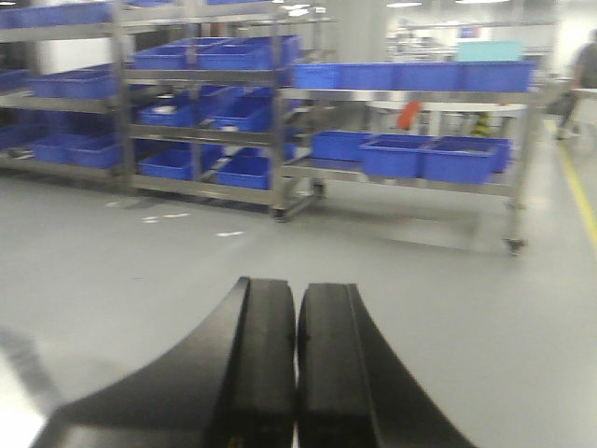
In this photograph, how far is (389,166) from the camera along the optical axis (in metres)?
2.554

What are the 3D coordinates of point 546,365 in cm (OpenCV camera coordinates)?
(88.3, 55.4, 158.6)

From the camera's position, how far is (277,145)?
2830mm

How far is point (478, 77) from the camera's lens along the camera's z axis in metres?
2.265

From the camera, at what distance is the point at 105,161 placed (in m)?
3.384

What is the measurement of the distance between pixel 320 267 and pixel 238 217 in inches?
33.90

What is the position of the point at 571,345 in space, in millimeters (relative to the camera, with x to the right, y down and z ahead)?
(1032, 519, 1687)

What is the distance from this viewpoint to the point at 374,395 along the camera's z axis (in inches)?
3.01

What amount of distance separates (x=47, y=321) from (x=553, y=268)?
2.310m

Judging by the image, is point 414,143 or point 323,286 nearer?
point 323,286

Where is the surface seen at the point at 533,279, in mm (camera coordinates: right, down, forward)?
(1140, 355, 2157)

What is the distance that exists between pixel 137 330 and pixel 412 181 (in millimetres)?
1579

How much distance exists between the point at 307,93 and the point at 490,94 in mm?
953

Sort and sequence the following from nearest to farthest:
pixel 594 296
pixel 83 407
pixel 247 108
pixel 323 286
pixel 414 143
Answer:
pixel 83 407 < pixel 323 286 < pixel 594 296 < pixel 414 143 < pixel 247 108

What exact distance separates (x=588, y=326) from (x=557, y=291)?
263mm

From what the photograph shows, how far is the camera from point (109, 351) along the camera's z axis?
1.687m

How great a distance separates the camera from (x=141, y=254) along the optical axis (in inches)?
97.19

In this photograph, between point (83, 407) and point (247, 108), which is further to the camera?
point (247, 108)

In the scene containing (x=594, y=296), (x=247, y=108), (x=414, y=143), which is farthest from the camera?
(x=247, y=108)

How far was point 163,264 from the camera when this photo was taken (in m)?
2.351

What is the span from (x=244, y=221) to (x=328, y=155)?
27.08 inches

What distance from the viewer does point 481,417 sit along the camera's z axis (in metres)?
1.374

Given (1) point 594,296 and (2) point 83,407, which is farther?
(1) point 594,296
